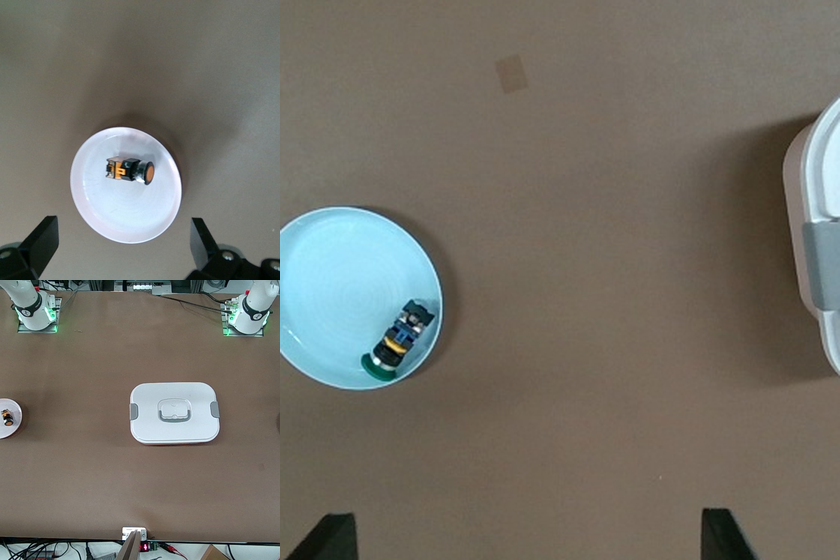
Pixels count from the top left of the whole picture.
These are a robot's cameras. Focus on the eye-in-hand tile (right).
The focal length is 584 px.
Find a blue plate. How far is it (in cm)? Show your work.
Pixel: (325, 287)
Opposite edges: (350, 207), (350, 389)
Size in pixels = 389 - 207 = 182 px
True size ≈ 18.4 cm
Distance = focal length × true size / size in pixels = 584 × 18.4 / 182 = 59.0 cm
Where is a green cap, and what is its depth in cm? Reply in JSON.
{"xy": [397, 344], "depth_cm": 55.7}
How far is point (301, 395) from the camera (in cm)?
61.6
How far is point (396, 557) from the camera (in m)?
0.660
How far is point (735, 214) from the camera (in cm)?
55.4
